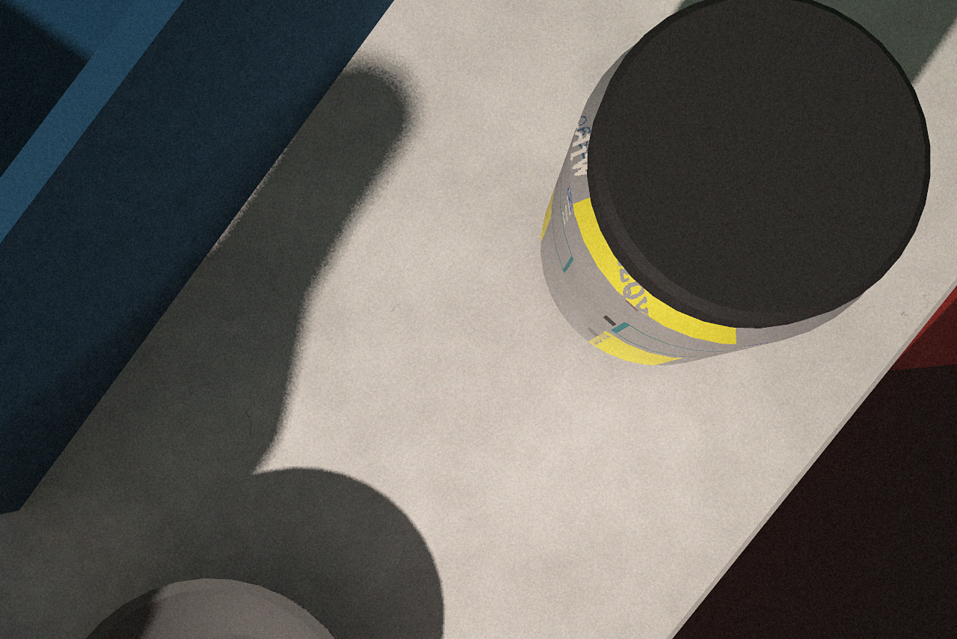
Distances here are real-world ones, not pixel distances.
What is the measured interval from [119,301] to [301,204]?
69mm

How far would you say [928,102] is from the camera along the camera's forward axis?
339 millimetres

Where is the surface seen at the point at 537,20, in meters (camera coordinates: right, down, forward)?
(0.019, -0.096, 0.340)

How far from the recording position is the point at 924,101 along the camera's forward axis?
0.339 m

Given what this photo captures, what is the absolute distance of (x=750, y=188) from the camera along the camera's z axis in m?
0.207

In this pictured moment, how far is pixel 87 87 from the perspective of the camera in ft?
0.706

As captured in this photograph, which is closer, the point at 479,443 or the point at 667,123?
the point at 667,123

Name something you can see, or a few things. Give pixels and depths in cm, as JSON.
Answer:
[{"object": "jar", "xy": [734, 182], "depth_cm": 20.7}]

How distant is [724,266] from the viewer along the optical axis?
20.6 centimetres

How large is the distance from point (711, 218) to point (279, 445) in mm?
172

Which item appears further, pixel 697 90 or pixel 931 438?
pixel 931 438

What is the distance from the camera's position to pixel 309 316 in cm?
33.2

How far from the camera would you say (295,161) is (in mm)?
336

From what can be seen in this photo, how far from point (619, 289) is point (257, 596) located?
0.139 meters

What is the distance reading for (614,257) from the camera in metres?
0.223

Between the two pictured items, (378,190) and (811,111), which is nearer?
(811,111)

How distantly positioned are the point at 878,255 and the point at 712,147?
0.126 feet

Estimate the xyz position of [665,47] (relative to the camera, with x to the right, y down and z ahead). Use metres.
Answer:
(0.037, -0.054, 0.210)
